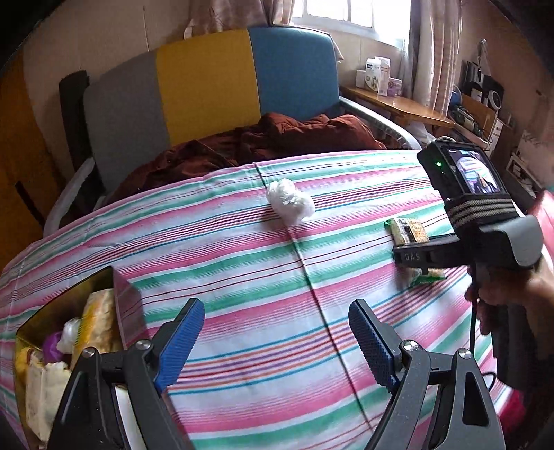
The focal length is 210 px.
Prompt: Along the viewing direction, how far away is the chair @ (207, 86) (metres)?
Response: 0.614 metres

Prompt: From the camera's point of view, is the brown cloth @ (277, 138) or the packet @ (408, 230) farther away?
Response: the brown cloth

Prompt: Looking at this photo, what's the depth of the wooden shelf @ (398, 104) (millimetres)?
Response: 772 millimetres

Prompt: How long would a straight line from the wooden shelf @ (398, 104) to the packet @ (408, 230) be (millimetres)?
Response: 975 millimetres

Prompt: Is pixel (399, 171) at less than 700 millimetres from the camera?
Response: yes

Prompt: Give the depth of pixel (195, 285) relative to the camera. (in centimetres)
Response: 21.7 centimetres

